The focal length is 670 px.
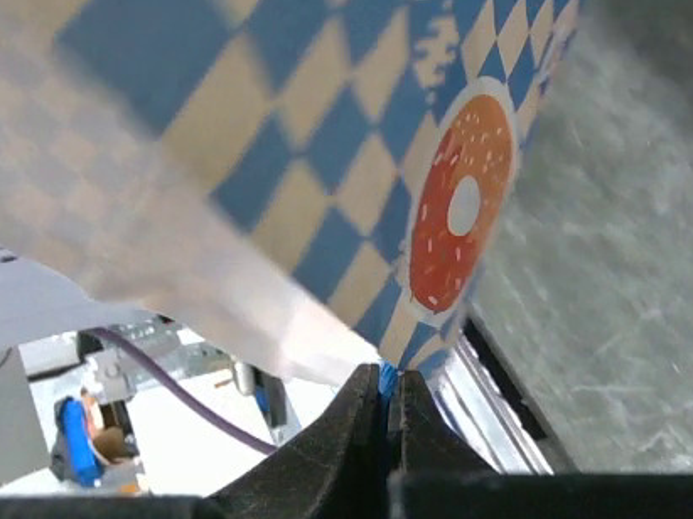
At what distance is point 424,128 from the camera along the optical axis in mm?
125

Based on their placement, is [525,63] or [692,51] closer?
[525,63]

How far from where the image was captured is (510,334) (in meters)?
0.333

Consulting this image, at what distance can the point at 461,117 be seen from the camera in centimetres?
13.6

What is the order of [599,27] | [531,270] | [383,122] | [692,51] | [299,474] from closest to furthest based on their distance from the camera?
1. [299,474]
2. [383,122]
3. [692,51]
4. [599,27]
5. [531,270]

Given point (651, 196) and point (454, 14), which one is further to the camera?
point (651, 196)

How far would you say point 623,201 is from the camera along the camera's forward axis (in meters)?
0.244

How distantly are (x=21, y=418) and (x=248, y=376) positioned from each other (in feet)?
1.398

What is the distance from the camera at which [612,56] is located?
23.5 centimetres

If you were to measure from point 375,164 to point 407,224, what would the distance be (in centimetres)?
2.1

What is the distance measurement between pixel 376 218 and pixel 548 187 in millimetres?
184

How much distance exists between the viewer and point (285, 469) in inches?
3.40

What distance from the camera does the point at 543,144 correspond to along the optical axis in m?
0.280

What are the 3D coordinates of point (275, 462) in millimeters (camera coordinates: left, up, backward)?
(9, -27, -89)

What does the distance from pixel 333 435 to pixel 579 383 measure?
22.0 cm

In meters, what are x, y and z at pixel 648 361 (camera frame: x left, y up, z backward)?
(-0.118, -0.040, -0.246)

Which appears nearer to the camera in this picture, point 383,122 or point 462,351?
point 383,122

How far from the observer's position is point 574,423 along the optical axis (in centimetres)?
29.8

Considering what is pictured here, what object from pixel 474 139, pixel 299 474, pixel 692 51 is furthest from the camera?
pixel 692 51

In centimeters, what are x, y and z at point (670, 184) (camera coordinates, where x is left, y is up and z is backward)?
(-11.2, 2.6, -22.1)

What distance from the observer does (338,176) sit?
106 millimetres

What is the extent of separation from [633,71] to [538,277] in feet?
0.347
